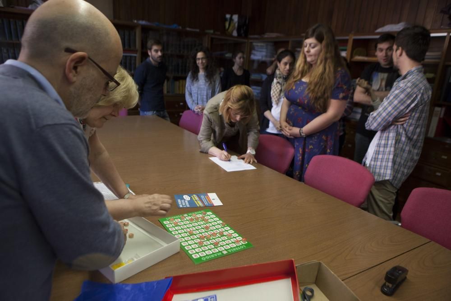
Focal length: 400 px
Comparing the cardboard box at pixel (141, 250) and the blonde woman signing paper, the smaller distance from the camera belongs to the cardboard box.
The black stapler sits 1.15 m from the camera.
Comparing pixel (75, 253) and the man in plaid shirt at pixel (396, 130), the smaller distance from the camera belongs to pixel (75, 253).
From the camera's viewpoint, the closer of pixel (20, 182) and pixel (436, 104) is pixel (20, 182).
